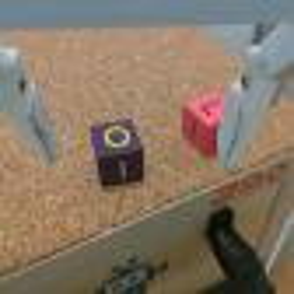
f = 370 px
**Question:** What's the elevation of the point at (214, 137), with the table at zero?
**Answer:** about 2.0 centimeters

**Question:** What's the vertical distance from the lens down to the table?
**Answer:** about 22.9 centimeters

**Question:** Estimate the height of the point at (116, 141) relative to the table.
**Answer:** about 3.5 centimeters

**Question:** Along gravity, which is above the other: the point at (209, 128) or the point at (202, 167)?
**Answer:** the point at (209, 128)

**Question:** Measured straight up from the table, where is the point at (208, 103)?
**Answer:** about 3.6 centimeters

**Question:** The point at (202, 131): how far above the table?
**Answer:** about 2.5 centimeters

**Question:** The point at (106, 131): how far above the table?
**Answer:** about 3.4 centimeters

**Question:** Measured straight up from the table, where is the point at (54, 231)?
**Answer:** about 0.0 centimeters

